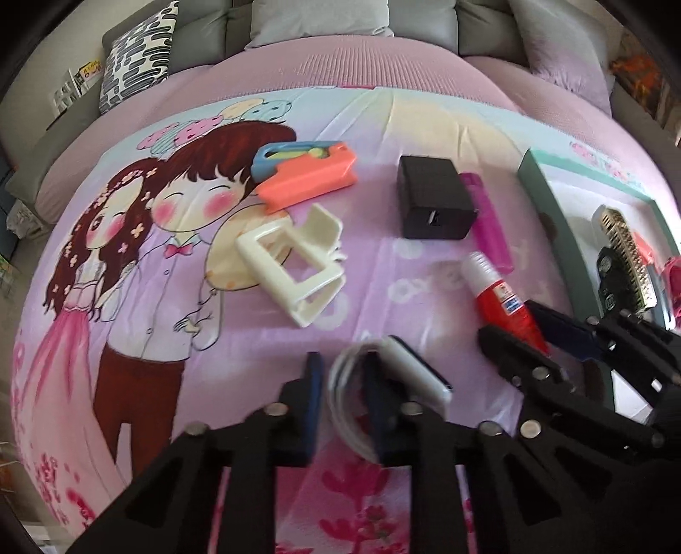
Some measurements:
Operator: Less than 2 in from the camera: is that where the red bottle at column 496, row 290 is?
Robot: No
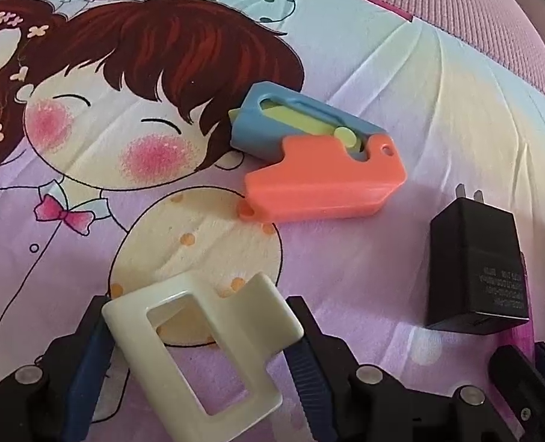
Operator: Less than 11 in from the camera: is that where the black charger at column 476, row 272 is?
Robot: Yes
